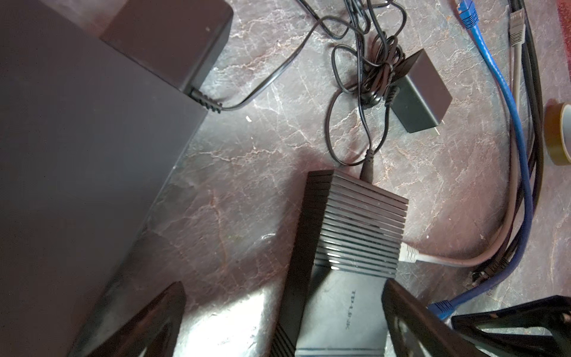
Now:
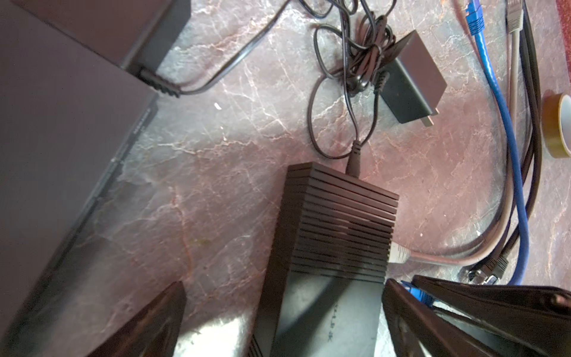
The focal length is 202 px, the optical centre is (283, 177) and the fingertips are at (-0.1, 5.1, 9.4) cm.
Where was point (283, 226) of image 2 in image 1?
[304, 226]
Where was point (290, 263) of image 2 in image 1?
[313, 260]
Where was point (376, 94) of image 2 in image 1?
[387, 107]
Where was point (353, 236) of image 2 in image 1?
[367, 236]
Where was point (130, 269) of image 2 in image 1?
[176, 261]
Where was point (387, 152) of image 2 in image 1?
[396, 159]
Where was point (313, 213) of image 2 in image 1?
[333, 215]
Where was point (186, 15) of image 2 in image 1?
[225, 40]
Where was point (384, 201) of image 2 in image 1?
[395, 205]
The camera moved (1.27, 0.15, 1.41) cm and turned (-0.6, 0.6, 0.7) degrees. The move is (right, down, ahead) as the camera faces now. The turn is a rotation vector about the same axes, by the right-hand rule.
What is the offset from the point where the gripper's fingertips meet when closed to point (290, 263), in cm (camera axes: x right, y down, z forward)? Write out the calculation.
Same point in image 1: (313, 260)
Lens distortion: small
With the camera's turn undone = (313, 260) rotated by (0.6, -0.6, -0.7) degrees = (312, 257)
Disparity in x = 312 - 290 = 22 px
Pixels from centre = 312 - 283 = 29 px
Depth = (focal length * move right - pixels from centre * move ahead) / disparity = (202 * 1.27 - 29 * 1.41) / 22 = (256.54 - 40.89) / 22 = 215.65 / 22 = 9.8 cm
Right of the camera ≈ 0.3 cm
Down from the camera ≈ 3.9 cm
Offset = (right, down, depth) - fingertips = (0.3, 3.9, 9.8) - (-0.1, 5.1, 9.4) = (0.4, -1.2, 0.4) cm
Between the fingers? maybe
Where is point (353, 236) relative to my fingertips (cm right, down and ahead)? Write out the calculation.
Same point in image 1: (367, 236)
Lens distortion: small
With the camera's turn undone = (367, 236) rotated by (0.6, -0.6, -0.7) degrees = (365, 232)
Disparity in x = 365 - 353 = 12 px
Pixels from centre = 365 - 283 = 82 px
Depth = (focal length * move right - pixels from centre * move ahead) / disparity = (202 * 1.27 - 82 * 1.41) / 12 = (256.54 - 115.62) / 12 = 140.92 / 12 = 11.7 cm
Right of the camera = (x - centre x) * depth / focal length = (353 - 283) * 11.7 / 202 = 4.1 cm
Down from the camera = (y - centre y) * depth / focal length = (236 - 177) * 11.7 / 202 = 3.4 cm
Offset = (right, down, depth) - fingertips = (4.1, 3.4, 11.7) - (-0.1, 5.1, 9.4) = (4.2, -1.7, 2.3) cm
Between the fingers? no
